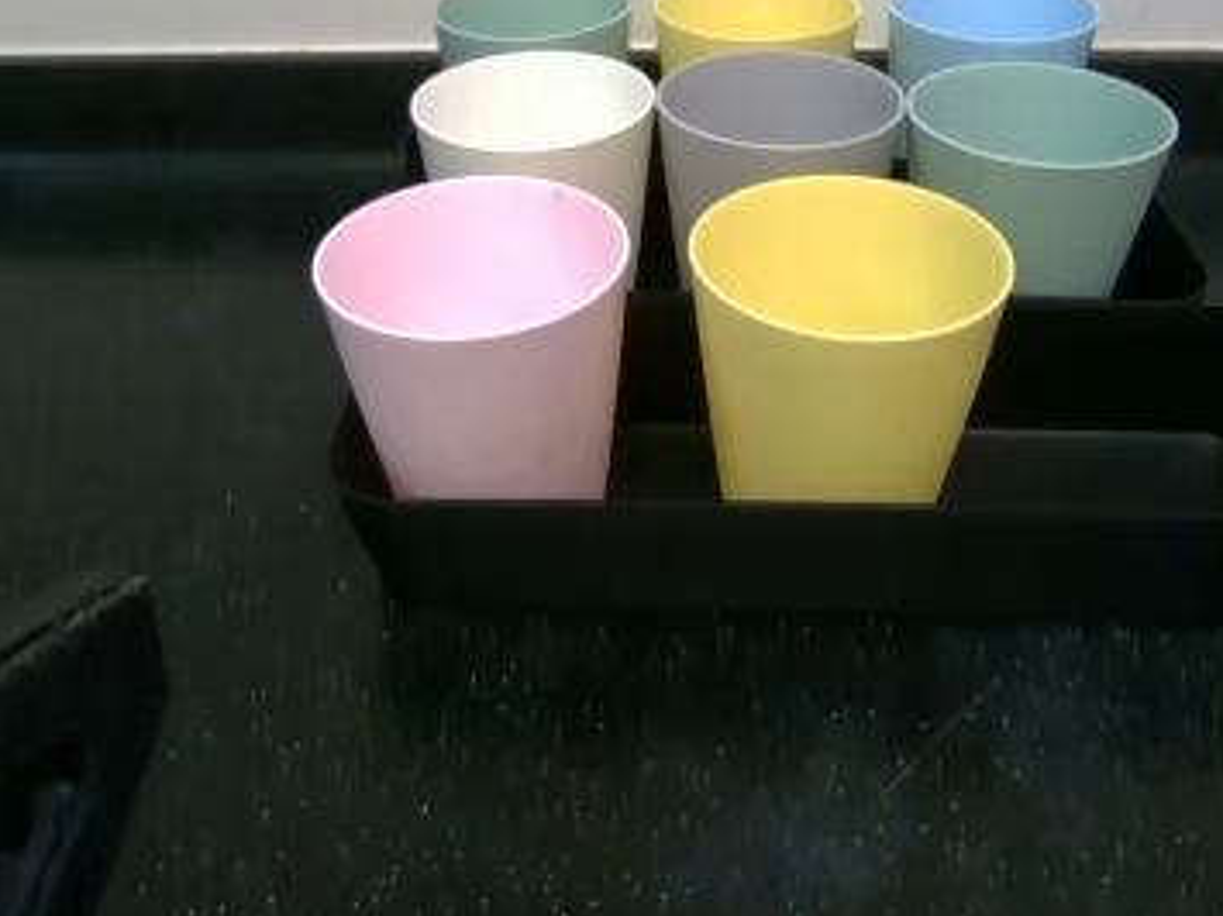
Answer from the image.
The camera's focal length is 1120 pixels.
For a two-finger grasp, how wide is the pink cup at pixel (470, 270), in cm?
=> Roughly 6.5 centimeters.
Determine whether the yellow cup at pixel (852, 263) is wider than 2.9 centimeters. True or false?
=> True.
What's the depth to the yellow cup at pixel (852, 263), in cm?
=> Roughly 30.2 centimeters.
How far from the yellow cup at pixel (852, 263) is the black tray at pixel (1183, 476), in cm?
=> Roughly 12.3 centimeters.
